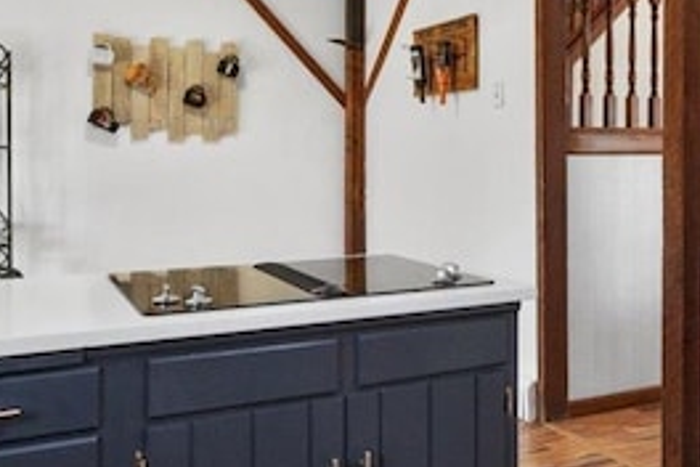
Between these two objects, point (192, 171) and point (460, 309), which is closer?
point (460, 309)

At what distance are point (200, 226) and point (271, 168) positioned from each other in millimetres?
575

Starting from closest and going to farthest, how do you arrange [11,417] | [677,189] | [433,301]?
[11,417]
[433,301]
[677,189]

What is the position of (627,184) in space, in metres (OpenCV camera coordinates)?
(1.35, -0.24, 4.18)

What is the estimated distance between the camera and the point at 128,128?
5.30 meters

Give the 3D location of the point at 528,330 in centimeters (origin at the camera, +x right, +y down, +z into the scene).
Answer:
(84, 45, 409)

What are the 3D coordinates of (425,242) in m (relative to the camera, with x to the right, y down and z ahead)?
(0.43, 0.05, 4.91)

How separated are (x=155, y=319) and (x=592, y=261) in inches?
112

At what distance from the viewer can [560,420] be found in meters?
4.05

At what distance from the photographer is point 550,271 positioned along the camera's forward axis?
3.92m

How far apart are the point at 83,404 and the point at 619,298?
3092mm

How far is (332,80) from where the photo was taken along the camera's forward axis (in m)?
5.80

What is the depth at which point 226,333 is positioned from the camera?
5.82ft

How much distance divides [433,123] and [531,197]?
3.35 ft

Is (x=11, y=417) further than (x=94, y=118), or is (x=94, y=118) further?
(x=94, y=118)

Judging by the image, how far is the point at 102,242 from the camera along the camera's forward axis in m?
5.30

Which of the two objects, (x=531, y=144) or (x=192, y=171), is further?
(x=192, y=171)

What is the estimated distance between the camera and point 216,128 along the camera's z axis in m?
5.50

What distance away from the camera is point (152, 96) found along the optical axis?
5.31 metres

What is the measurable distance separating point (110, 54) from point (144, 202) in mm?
875

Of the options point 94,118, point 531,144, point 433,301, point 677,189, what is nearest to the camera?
point 433,301

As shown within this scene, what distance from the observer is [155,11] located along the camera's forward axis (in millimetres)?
5343

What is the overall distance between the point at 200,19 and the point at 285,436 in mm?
4078
